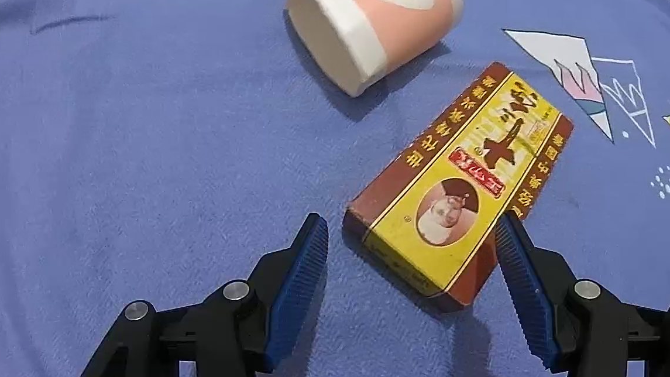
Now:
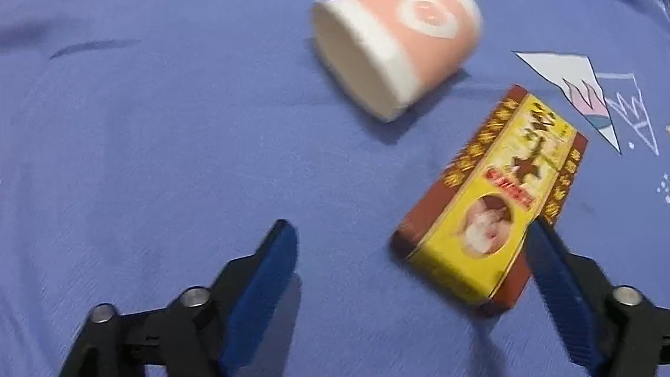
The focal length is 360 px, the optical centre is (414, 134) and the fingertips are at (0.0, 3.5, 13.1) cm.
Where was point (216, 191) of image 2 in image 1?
[173, 169]
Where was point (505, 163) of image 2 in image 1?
[475, 145]
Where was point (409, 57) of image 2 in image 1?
[375, 28]
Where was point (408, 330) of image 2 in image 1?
[355, 319]
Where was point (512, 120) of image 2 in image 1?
[488, 99]
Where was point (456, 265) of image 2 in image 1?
[408, 253]
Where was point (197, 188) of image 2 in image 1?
[156, 166]
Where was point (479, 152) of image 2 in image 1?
[446, 132]
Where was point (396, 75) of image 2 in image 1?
[359, 47]
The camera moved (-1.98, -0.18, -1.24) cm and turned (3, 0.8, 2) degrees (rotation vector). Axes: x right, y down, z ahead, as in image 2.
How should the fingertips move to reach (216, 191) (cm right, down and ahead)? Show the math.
Same point in image 1: (173, 169)
Lens distortion: too large to triangulate
Depth ≈ 15.2 cm
Right of the camera ≈ -9.4 cm
Down from the camera ≈ 2.7 cm
From the fingertips = (right, down, depth) − fingertips = (-9.4, 2.7, 15.2) − (0.0, 3.5, 13.1) = (-9.4, -0.8, 2.1) cm
Between the fingers? no
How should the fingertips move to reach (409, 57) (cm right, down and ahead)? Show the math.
Same point in image 1: (375, 28)
Lens distortion: small
Corrected for the turn = (375, 28) rotated by (-3, -0.8, -2) degrees = (367, 50)
Shift in x = 367 − 409 = -42 px
Pixels from centre = 367 − 414 = -47 px
Depth = (focal length × move right − pixels from centre × move ahead) / shift = (360 × (-1.98) − (-47) × (-1.24)) / (-42) = (-712.8 − 58.28) / (-42) = -771.08 / (-42) = 18.4 cm
Right of the camera = (x − centre x) × depth / focal length = (409 − 414) × 18.4 / 360 = -0.3 cm
Down from the camera = (y − centre y) × depth / focal length = (57 − 134) × 18.4 / 360 = -3.9 cm
From the fingertips = (right, down, depth) − fingertips = (-0.3, -3.9, 18.4) − (0.0, 3.5, 13.1) = (-0.3, -7.4, 5.3) cm
Between the fingers? no
